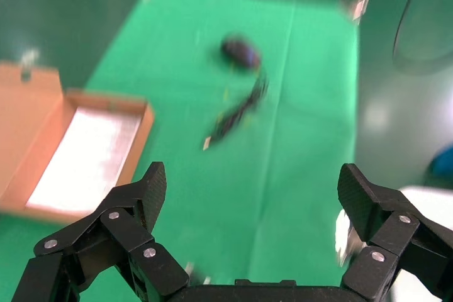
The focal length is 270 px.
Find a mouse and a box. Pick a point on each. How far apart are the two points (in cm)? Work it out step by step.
Mouse: pixel (239, 50), depth ~ 56.4 cm
Box: pixel (26, 150), depth ~ 47.3 cm
Offset in the image plane ~ 42.7 cm
Depth offset = 56.4 - 47.3 = 9.1 cm
Straight-line distance = sqrt(offset in the image plane**2 + depth offset**2) = sqrt(42.7**2 + 9.1**2) = 43.7 cm
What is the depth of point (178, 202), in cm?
46.7
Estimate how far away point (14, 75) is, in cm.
55.8
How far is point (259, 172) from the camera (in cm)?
48.6
